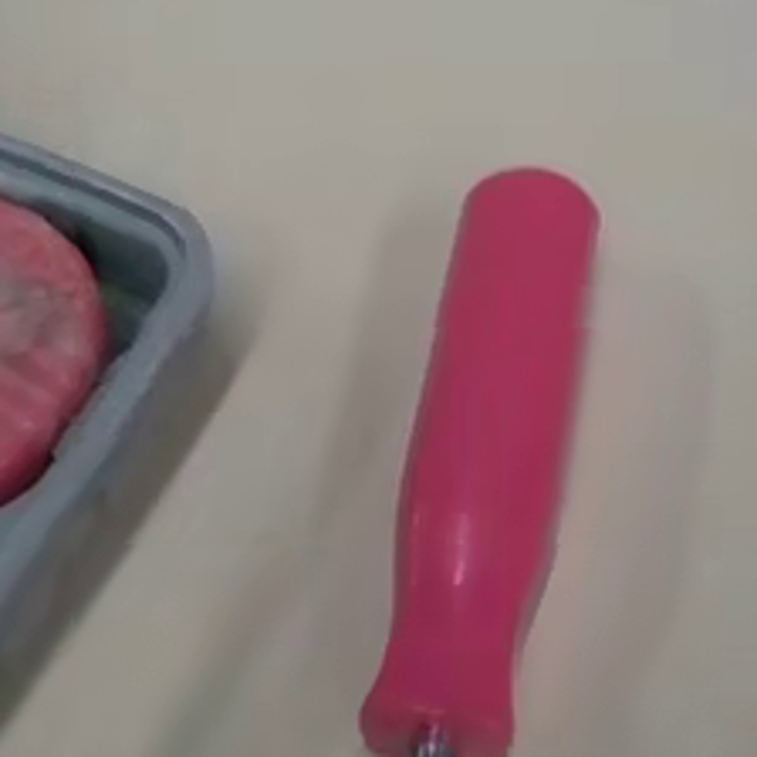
Could you tell me the width of the pink handle @ x=498, y=407 in millimetres? A rough figure will do. Tell me briefly. The estimated width of the pink handle @ x=498, y=407 is 20mm.
How far from the camera would you say the pink handle @ x=498, y=407 is in millimetres? A rough figure will do. Answer in a sentence. Looking through the camera, the pink handle @ x=498, y=407 is about 171mm away.
